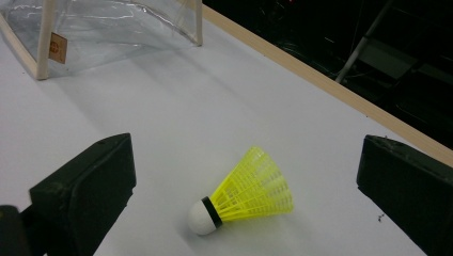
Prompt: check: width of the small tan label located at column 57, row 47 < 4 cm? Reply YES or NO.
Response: YES.

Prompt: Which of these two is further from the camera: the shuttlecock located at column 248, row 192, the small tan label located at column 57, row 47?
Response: The small tan label.

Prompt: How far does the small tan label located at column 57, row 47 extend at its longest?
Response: 2.9 cm.

